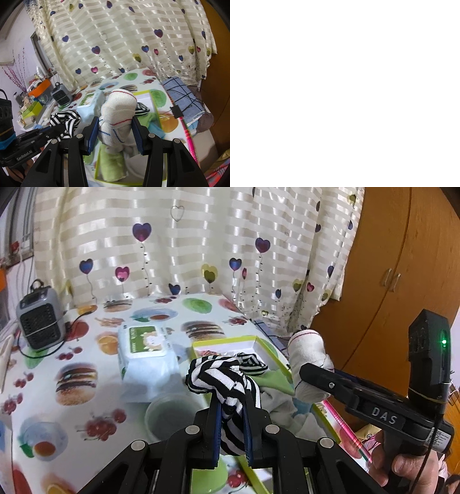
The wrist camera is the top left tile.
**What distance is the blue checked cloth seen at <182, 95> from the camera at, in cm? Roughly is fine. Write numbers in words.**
forty-five centimetres

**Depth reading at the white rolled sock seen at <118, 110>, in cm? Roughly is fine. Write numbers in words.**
eleven centimetres

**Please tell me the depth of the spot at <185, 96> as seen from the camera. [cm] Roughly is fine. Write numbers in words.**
forty-three centimetres

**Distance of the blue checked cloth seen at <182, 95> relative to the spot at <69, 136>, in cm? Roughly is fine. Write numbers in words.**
sixty-two centimetres

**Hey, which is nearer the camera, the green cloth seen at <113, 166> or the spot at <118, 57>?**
the green cloth seen at <113, 166>

